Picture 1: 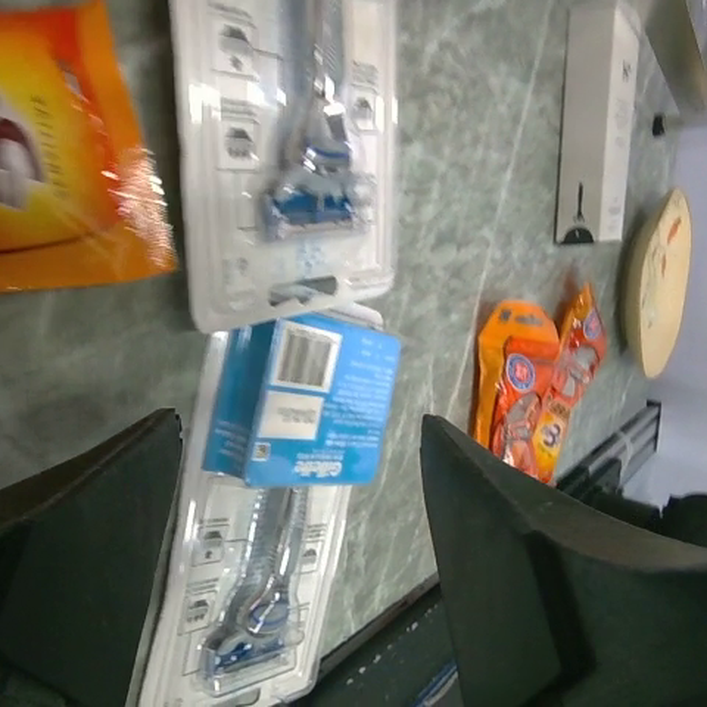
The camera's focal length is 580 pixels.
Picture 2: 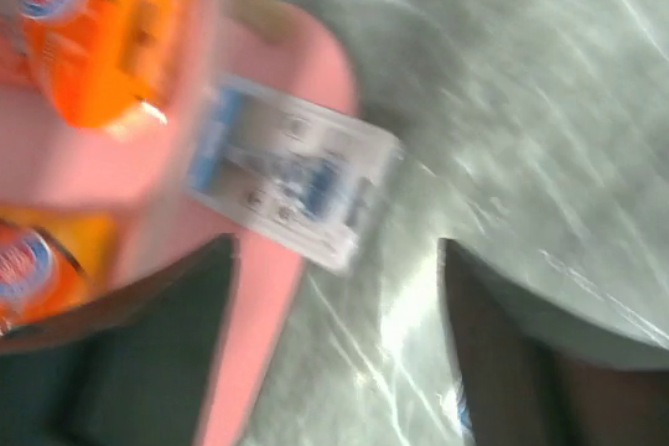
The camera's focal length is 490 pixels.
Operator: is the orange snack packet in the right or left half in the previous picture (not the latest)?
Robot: left
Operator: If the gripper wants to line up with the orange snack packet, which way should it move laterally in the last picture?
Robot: left
